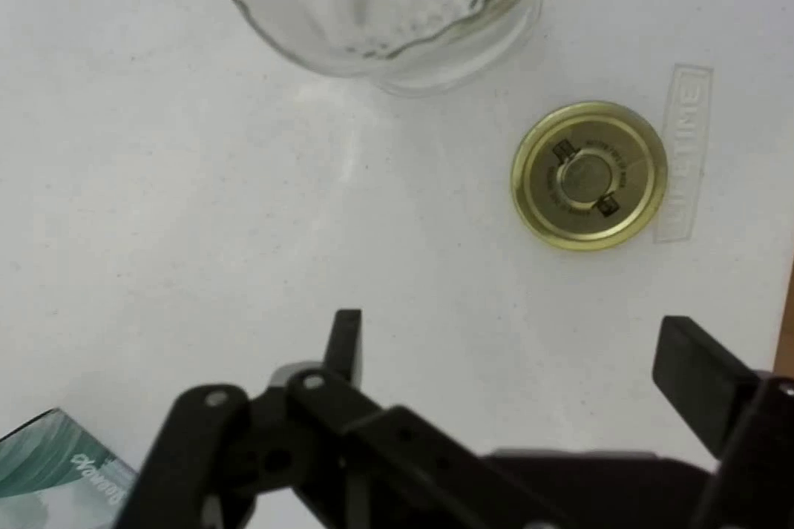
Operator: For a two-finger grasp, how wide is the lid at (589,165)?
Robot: 6.6 centimeters
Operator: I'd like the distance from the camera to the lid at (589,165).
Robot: 24.2 centimeters
